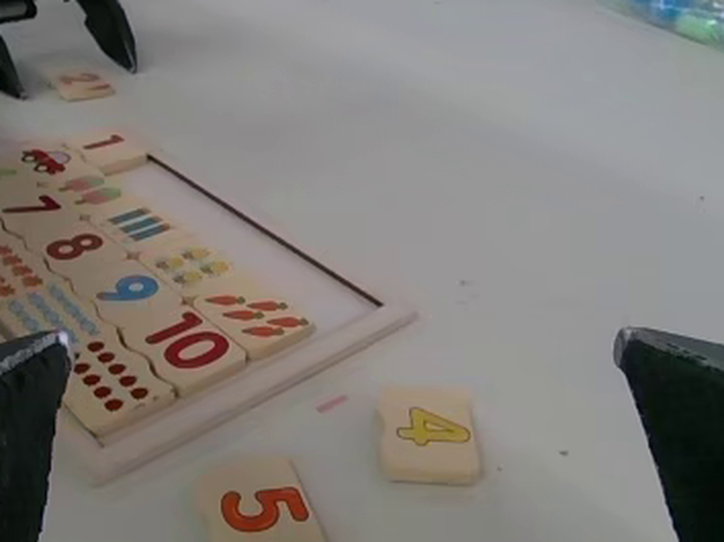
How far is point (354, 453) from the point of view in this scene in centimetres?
22.5

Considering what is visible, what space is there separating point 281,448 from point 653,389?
14.4cm

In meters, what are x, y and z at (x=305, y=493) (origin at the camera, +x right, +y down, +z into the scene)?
(-0.015, 0.060, 0.211)

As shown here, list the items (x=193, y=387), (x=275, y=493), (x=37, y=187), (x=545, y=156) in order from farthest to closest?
(x=545, y=156) > (x=37, y=187) > (x=193, y=387) > (x=275, y=493)

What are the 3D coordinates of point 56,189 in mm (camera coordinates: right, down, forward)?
(-130, -35, 329)

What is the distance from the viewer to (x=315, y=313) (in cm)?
27.7

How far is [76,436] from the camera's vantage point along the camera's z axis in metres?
0.21

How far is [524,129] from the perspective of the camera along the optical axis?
435 mm

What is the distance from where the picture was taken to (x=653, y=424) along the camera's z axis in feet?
0.32

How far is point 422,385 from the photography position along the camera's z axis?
0.25m

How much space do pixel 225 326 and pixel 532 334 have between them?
0.10 m

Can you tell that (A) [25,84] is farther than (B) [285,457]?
Yes

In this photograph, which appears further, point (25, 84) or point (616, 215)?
point (25, 84)

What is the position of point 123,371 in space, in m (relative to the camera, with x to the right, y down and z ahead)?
(-0.073, 0.031, 0.236)

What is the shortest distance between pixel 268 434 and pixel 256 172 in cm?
16.6

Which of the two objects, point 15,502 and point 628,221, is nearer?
point 15,502

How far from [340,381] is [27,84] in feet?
0.95

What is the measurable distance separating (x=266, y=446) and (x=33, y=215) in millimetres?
152

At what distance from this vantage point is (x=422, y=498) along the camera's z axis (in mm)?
214

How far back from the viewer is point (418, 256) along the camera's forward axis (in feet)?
1.04

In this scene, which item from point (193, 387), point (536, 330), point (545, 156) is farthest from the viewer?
point (545, 156)

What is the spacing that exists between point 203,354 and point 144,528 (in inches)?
2.61

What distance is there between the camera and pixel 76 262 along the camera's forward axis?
0.28m
